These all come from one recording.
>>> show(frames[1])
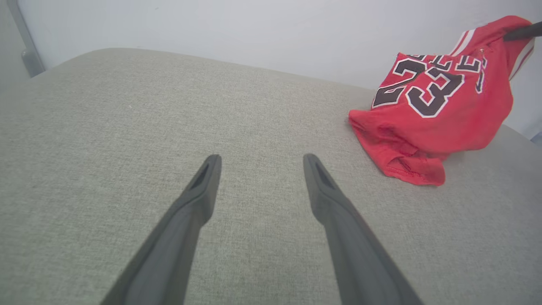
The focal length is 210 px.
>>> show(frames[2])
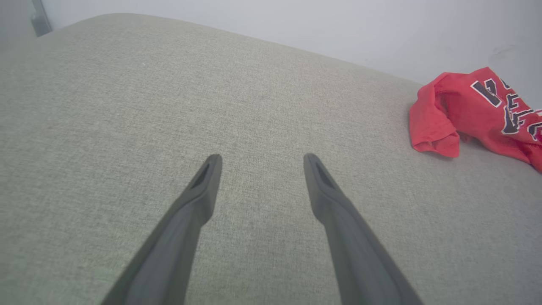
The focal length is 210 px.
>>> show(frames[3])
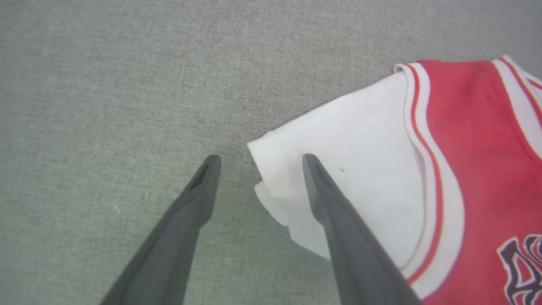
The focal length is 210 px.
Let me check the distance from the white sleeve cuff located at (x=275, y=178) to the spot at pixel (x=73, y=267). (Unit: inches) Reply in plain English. In the real scene, the white sleeve cuff located at (x=275, y=178) and the spot at pixel (x=73, y=267) are separated by 4.9 in, point to point.
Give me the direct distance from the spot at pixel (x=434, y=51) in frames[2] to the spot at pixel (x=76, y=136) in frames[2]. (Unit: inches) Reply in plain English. From the spot at pixel (x=434, y=51) in frames[2] to the spot at pixel (x=76, y=136) in frames[2] it is 33.5 in.
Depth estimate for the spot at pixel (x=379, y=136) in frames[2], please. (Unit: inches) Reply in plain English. Seen from the camera, the spot at pixel (x=379, y=136) in frames[2] lies at a depth of 9.8 in.
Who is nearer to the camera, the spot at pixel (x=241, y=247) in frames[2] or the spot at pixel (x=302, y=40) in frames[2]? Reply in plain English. When the spot at pixel (x=241, y=247) in frames[2] and the spot at pixel (x=302, y=40) in frames[2] are compared by distance to the camera, the closer is the spot at pixel (x=241, y=247) in frames[2].
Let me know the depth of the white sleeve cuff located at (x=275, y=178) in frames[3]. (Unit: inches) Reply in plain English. The estimated depth of the white sleeve cuff located at (x=275, y=178) in frames[3] from the camera is 4.9 in.
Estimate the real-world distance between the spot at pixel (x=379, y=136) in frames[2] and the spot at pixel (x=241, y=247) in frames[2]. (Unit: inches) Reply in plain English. Measured point to point, the spot at pixel (x=379, y=136) in frames[2] and the spot at pixel (x=241, y=247) in frames[2] are 8.0 in apart.
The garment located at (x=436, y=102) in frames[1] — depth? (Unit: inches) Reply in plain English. The garment located at (x=436, y=102) in frames[1] sits 9.2 in from the camera.
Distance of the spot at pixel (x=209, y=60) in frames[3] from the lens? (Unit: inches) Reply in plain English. Relative to the camera, the spot at pixel (x=209, y=60) in frames[3] sits at a depth of 5.3 in.
